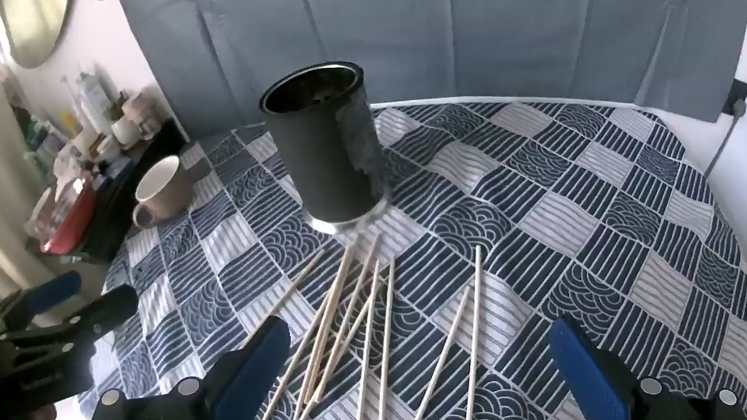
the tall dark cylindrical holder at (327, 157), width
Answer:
0.098 m
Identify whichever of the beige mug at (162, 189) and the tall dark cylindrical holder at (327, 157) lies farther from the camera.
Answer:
the beige mug
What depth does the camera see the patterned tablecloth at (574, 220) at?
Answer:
0.347 m
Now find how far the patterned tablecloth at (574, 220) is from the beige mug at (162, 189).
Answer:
0.571 m
